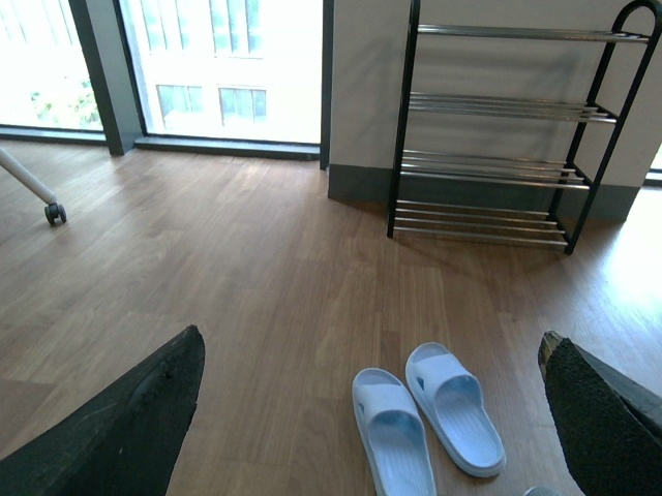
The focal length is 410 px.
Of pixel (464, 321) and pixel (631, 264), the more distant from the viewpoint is pixel (631, 264).
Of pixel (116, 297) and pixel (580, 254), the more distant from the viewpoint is pixel (580, 254).
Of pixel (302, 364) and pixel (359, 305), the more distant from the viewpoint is pixel (359, 305).
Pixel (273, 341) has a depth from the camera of 78.6 centimeters.
